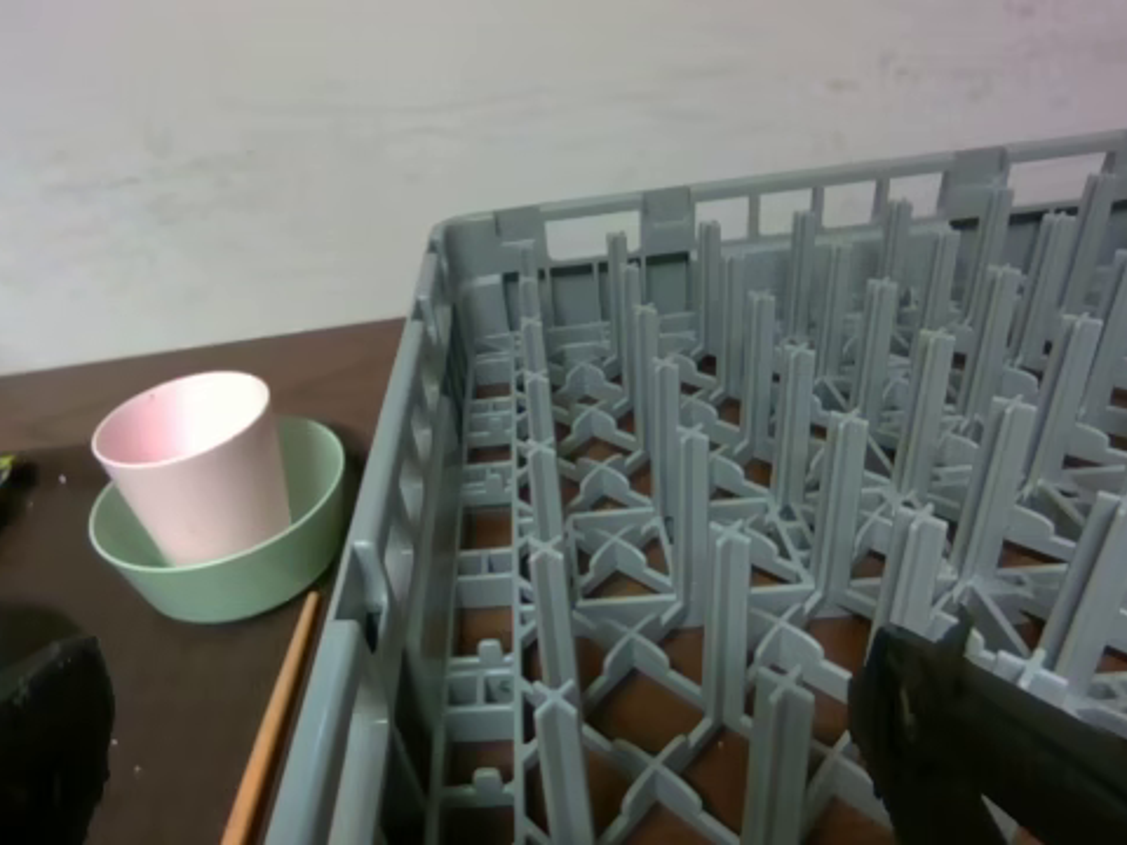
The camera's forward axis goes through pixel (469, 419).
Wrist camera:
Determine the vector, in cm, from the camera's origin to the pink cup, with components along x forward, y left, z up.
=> [35.2, 12.6, 0.3]
